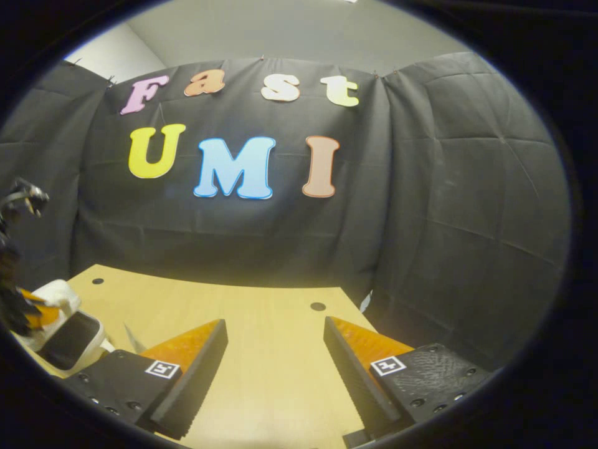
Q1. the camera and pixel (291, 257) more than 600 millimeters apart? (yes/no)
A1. yes

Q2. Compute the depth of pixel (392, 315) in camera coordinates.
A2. 763 millimeters

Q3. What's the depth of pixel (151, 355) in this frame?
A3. 68 millimeters

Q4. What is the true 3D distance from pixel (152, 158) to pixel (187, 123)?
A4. 282 millimeters

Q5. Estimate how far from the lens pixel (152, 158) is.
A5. 742 millimeters

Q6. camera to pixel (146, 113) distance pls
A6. 710 millimeters

